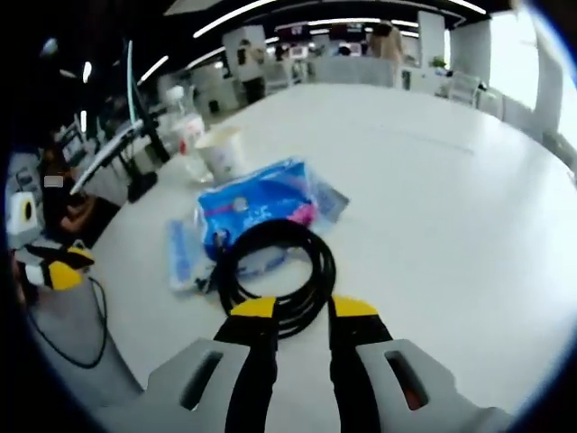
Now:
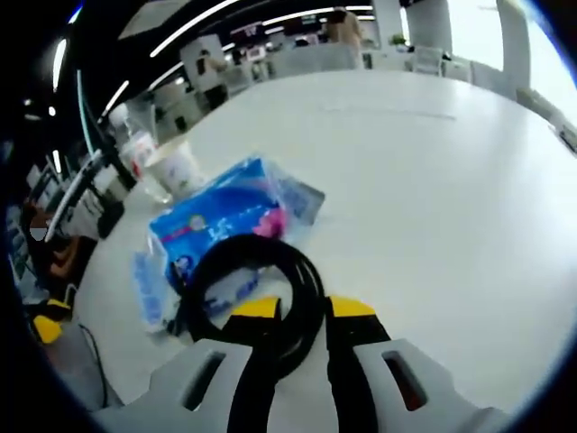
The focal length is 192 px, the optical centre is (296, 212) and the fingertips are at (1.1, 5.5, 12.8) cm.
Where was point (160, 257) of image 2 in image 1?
[201, 227]
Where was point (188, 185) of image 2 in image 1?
[232, 171]
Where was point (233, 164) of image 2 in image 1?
[274, 161]
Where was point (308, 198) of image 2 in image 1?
[335, 201]
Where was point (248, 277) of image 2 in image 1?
[278, 253]
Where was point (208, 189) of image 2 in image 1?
[252, 179]
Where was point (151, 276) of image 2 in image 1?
[186, 242]
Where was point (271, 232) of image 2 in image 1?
[303, 221]
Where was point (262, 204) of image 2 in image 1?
[298, 199]
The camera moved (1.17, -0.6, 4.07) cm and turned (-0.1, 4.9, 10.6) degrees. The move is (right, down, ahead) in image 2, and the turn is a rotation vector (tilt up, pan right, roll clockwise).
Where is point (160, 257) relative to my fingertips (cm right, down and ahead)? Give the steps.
In image 1: (201, 227)
Lens distortion: too large to triangulate
Estimated depth: about 16.8 cm
Right of the camera: about -14.9 cm
Down from the camera: about 5.0 cm
Offset = (right, down, depth) - fingertips = (-14.9, 5.0, 16.8) - (1.1, 5.5, 12.8) = (-16.0, -0.5, 4.0) cm
If I closed now, would that point be between the fingertips? no
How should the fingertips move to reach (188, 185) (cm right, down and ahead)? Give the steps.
In image 1: (232, 171)
Lens distortion: too large to triangulate
Estimated depth: about 20.9 cm
Right of the camera: about -13.3 cm
Down from the camera: about -3.3 cm
Offset = (right, down, depth) - fingertips = (-13.3, -3.3, 20.9) - (1.1, 5.5, 12.8) = (-14.4, -8.8, 8.1) cm
If I closed now, would that point be between the fingertips? no
